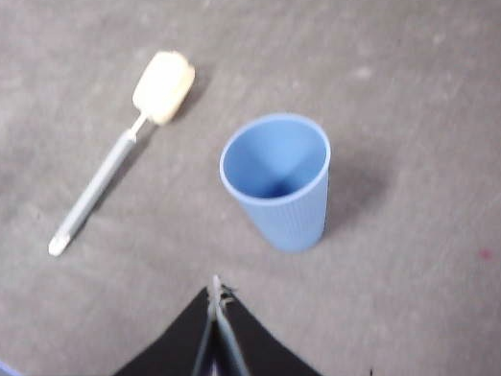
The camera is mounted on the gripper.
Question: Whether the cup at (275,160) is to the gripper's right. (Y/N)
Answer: Y

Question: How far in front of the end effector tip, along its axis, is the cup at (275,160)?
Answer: Roughly 24.5cm ahead of the tips.

